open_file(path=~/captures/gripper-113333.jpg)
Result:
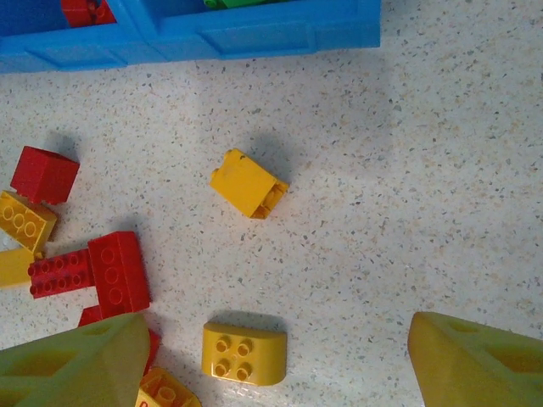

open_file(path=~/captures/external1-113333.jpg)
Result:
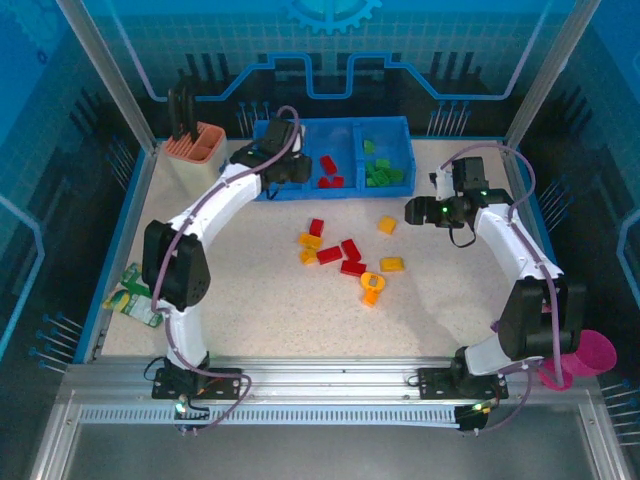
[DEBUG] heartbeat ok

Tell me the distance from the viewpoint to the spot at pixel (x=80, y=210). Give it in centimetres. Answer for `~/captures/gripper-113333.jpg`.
30.0 cm
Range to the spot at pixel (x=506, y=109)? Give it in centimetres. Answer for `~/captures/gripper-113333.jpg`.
20.3 cm
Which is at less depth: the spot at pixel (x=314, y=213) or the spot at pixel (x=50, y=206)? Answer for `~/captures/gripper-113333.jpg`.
The spot at pixel (x=314, y=213)
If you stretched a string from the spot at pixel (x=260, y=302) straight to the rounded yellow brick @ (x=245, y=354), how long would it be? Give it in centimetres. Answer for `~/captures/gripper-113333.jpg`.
3.7 cm
